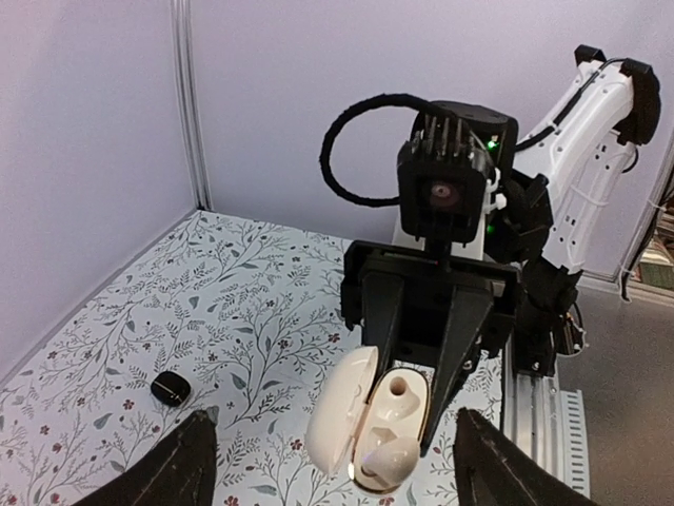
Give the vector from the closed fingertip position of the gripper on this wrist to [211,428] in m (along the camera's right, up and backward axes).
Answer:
(-0.037, -0.001, 0.001)

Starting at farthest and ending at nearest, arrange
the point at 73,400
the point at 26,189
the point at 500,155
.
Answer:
the point at 26,189, the point at 73,400, the point at 500,155

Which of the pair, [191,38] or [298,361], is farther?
[191,38]

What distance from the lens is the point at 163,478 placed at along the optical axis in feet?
0.199

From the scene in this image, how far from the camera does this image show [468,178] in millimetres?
127

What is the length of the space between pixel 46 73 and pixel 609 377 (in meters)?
1.028

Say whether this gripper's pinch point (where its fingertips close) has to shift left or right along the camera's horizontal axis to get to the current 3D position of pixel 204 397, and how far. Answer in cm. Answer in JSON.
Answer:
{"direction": "left", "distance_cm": 17.1}

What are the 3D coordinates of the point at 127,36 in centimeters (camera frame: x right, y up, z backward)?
(-40.2, 41.3, -53.9)

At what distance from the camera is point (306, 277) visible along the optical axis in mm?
641

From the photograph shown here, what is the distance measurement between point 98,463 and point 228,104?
72.1 centimetres

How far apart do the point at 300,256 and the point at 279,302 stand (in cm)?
13.1

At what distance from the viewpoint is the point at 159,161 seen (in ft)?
2.376

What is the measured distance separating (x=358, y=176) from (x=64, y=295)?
625 mm

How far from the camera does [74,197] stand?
1.724ft

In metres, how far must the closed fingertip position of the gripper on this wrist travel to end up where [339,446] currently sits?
0.022

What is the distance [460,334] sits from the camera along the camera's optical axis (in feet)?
0.499

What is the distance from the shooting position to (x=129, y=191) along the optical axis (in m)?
0.656

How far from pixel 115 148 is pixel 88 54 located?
0.635ft

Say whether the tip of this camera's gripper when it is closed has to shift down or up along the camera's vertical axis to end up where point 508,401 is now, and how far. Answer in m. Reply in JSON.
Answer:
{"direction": "down", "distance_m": 0.157}

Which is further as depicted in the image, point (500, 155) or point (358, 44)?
point (358, 44)

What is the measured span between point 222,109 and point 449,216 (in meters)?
0.739

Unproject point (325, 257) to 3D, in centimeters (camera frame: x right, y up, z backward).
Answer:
(-1.5, -1.9, -69.1)

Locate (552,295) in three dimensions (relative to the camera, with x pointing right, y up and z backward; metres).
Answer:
(0.299, -0.065, -0.429)

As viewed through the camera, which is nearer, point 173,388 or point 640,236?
point 173,388

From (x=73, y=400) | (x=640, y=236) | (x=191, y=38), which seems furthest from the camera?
(x=191, y=38)

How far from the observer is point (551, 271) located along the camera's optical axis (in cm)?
42.8

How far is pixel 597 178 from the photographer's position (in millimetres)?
352
